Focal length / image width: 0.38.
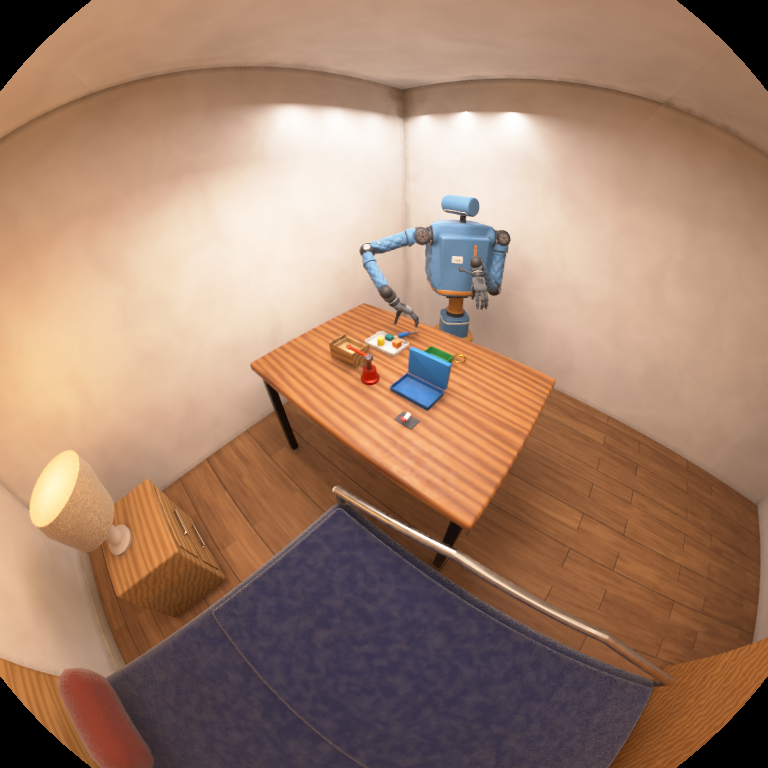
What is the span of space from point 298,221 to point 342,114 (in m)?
0.956

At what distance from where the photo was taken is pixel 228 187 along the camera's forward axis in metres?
1.275

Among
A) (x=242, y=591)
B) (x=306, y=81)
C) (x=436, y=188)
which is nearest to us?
(x=242, y=591)

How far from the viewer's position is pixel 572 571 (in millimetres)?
1203

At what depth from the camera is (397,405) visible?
4.078 feet

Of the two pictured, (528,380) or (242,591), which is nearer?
(242,591)

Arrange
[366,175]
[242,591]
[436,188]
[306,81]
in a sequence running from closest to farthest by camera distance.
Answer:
[242,591] < [306,81] < [366,175] < [436,188]

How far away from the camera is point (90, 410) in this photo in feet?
3.622

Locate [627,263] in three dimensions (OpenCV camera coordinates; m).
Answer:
(1.735, -0.859, 1.433)

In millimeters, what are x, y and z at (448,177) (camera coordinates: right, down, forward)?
(552, -1769, 2015)

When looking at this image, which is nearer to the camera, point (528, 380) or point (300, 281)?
point (528, 380)

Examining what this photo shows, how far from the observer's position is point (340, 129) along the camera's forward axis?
156.4 cm

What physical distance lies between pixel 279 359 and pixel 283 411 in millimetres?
398

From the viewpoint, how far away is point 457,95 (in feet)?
4.794

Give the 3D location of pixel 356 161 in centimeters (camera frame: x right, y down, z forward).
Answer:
(-21.7, -175.7, 182.3)

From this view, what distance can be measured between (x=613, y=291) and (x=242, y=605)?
287.2 centimetres

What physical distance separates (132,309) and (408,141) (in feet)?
8.424

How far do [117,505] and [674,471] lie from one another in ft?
13.233

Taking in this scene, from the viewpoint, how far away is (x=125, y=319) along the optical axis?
1147mm

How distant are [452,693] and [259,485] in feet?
5.506

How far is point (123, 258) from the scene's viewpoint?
39.37 inches

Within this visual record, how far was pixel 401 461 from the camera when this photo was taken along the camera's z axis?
1.023 m
